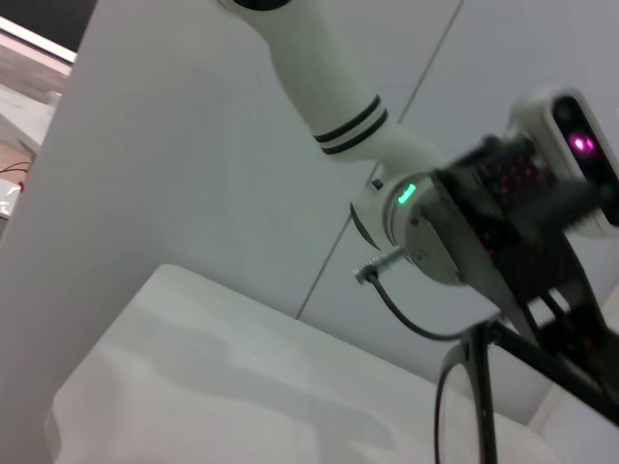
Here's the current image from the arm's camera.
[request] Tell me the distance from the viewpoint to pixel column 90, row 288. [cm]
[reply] Its depth is about 77.5 centimeters.
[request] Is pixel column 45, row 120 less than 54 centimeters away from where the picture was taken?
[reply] no
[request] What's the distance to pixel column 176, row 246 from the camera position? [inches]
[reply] Approximately 30.5 inches.
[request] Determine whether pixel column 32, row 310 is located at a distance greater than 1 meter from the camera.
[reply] no
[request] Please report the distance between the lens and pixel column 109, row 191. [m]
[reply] Looks like 0.753 meters.
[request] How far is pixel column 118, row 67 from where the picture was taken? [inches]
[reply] About 28.4 inches from the camera.
